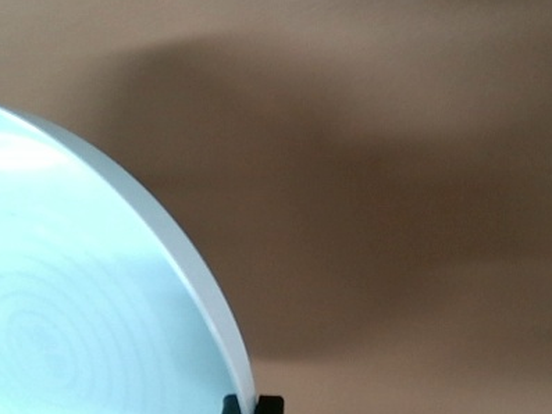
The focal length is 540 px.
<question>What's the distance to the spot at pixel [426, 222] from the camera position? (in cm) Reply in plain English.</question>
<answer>About 25.7 cm.</answer>
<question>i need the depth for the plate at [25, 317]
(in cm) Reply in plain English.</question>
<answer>I'd estimate 18.7 cm.</answer>
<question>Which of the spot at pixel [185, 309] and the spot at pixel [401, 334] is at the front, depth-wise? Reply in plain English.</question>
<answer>The spot at pixel [185, 309] is nearer the lens.</answer>
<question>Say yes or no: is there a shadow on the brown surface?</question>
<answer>Yes, there is a shadow.</answer>
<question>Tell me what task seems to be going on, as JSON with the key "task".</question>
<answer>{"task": "picking up or placing a plate"}</answer>
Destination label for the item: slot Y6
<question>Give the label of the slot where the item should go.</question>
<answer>The item should go in slot Y6.</answer>
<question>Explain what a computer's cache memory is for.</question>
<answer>Cache memory keeps frequently used data close to the processor so it can be reached quickly.</answer>
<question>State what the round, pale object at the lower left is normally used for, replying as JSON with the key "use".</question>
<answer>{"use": "holding or serving food"}</answer>
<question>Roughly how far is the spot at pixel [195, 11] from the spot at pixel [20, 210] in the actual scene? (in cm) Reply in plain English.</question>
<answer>That's roughly 12.6 cm.</answer>
